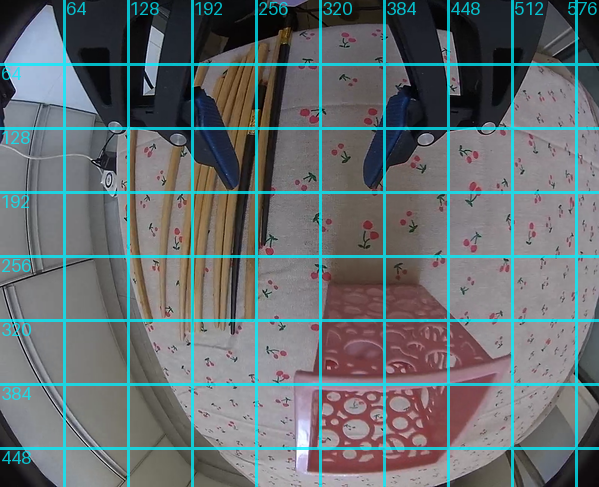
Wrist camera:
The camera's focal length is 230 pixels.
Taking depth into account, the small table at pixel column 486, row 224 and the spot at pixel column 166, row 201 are 253 mm apart.
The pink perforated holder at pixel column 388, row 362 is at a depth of 66 mm.
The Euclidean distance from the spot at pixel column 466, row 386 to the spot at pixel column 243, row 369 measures 181 mm.
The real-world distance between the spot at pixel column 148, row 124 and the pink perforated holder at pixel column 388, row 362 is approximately 122 mm.
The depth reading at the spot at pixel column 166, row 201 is 170 mm.
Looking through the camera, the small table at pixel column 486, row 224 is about 128 mm away.
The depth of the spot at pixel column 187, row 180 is 167 mm.
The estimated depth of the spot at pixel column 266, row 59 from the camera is 138 mm.
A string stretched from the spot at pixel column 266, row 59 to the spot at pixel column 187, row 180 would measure 117 mm.
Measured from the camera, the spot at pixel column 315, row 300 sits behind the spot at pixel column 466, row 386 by 99 mm.
